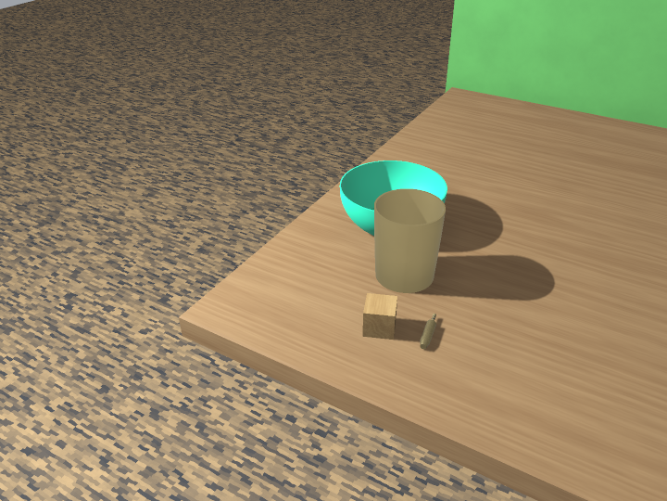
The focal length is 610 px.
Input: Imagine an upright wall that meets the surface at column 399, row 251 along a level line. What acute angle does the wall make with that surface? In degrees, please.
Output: 3°
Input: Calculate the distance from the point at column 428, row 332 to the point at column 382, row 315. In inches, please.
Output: 1.9 inches
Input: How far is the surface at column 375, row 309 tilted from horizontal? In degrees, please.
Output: 1°
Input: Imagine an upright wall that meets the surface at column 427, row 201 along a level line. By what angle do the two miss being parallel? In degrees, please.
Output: 2°
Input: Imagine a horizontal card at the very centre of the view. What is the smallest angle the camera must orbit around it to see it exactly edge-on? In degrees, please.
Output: 35°
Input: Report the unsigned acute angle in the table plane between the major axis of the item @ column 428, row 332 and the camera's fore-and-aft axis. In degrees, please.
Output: 21°
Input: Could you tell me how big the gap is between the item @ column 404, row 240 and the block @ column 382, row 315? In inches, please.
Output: 1.6 inches
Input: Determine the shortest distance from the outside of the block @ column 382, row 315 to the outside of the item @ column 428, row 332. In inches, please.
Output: 1.0 inches
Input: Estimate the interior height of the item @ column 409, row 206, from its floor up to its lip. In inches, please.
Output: 3.3 inches
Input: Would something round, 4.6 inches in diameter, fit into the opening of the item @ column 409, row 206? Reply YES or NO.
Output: NO
